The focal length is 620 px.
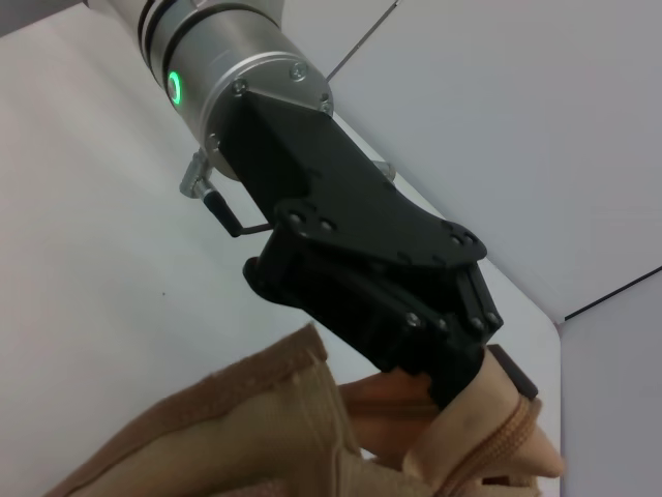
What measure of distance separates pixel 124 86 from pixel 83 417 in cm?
26.9

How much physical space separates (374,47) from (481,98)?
0.400 ft

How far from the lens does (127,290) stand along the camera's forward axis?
39.7 centimetres

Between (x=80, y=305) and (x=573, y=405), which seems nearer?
(x=80, y=305)

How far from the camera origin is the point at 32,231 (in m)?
0.38

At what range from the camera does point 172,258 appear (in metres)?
0.43

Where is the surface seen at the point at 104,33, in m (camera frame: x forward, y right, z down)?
(0.511, -0.188, -0.175)

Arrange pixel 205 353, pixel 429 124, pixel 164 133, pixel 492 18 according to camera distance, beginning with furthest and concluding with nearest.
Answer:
pixel 429 124 > pixel 492 18 > pixel 164 133 > pixel 205 353

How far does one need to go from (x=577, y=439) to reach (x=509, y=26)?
404mm

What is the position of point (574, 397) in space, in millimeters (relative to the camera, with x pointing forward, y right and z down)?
(663, 248, 154)

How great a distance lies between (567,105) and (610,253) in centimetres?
18.0

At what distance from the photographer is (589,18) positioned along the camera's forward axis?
574 millimetres

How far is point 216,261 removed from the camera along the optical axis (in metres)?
0.46

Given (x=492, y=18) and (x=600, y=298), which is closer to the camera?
(x=492, y=18)

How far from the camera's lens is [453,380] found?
0.550 ft

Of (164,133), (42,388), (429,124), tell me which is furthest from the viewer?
(429,124)

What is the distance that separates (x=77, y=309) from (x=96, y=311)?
1.2 centimetres

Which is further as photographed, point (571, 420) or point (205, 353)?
point (571, 420)

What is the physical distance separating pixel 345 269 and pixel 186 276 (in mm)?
285

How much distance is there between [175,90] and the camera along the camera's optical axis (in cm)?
23.4

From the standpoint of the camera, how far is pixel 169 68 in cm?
23.6

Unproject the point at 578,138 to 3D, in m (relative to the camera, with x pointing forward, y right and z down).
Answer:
(0.638, 0.243, -0.113)

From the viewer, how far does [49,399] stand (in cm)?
33.2
